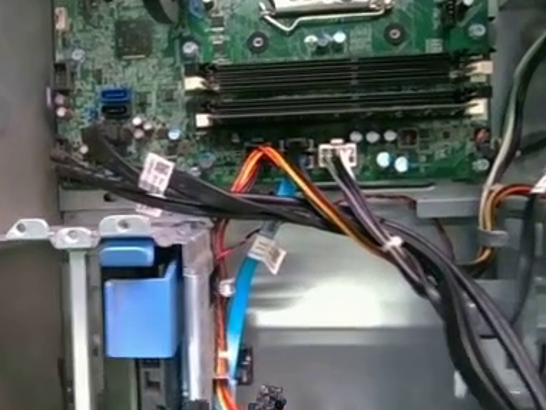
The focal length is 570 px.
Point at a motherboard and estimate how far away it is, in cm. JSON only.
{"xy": [288, 2], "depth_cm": 31.3}
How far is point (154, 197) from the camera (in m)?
0.268
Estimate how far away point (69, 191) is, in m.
0.342
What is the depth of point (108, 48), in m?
0.330
